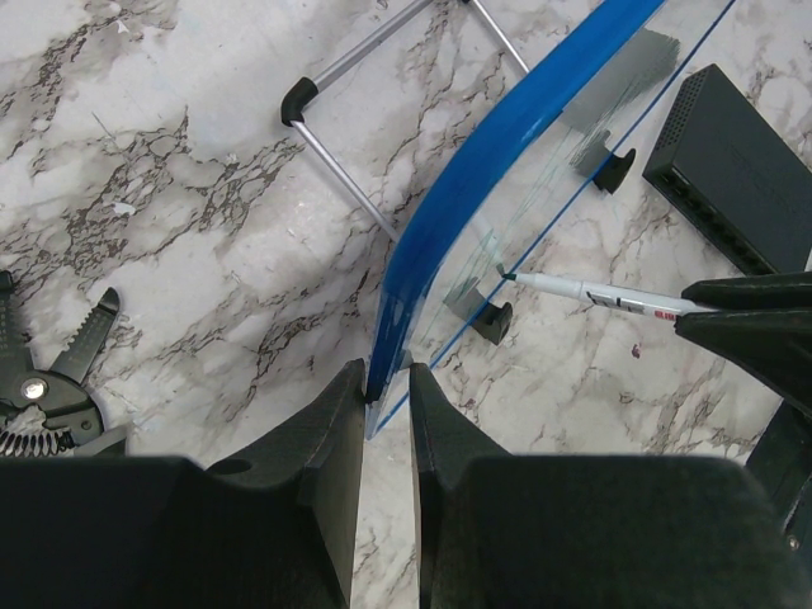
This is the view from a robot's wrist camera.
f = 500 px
(1) Where, right or left, would the marker located at [643, 303] be in a top-bottom flipped copy of the picture?
A) right
B) left
Solution: A
(2) Is a small leftward camera yaw a good way to centre the marker located at [643, 303]?
A) yes
B) no
Solution: B
